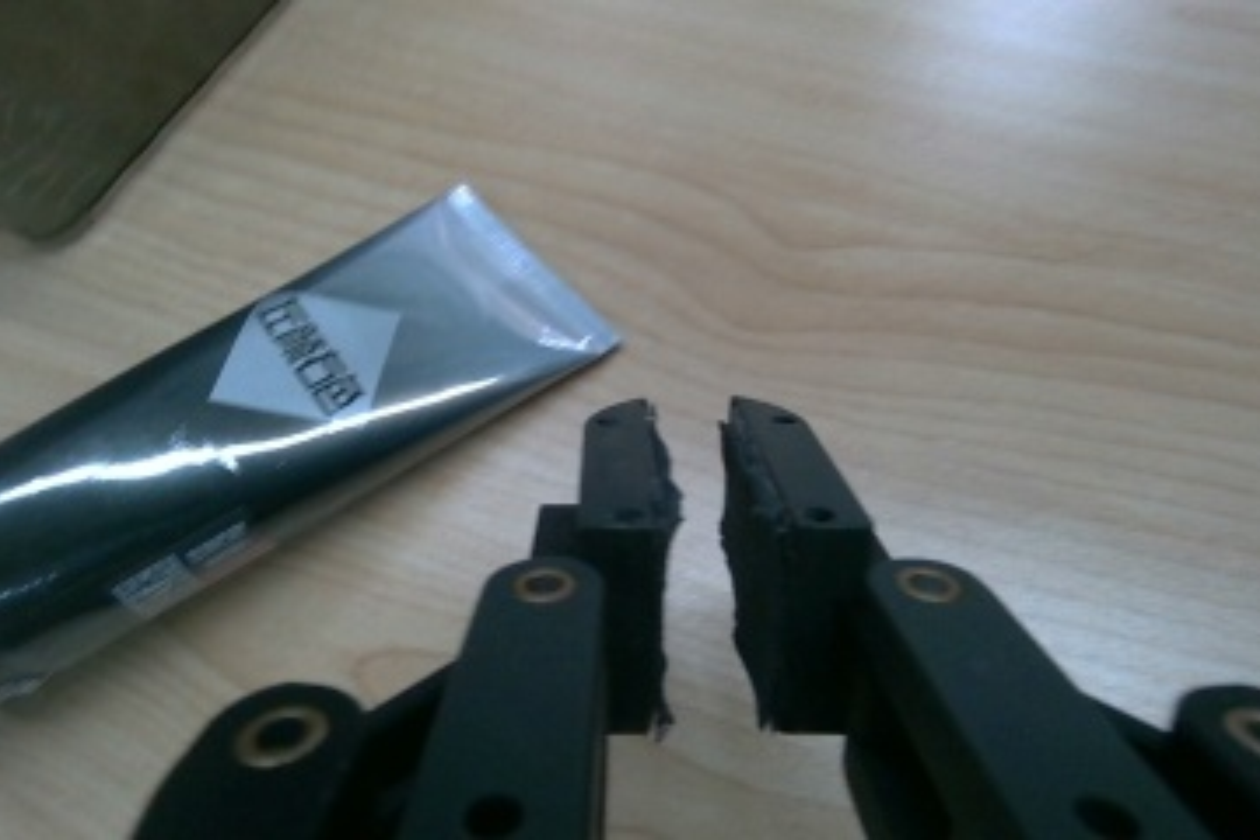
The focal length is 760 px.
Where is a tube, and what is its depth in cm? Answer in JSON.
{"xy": [127, 498], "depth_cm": 13.1}
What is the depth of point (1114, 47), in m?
0.195
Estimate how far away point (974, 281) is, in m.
0.168
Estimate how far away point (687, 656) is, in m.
0.138
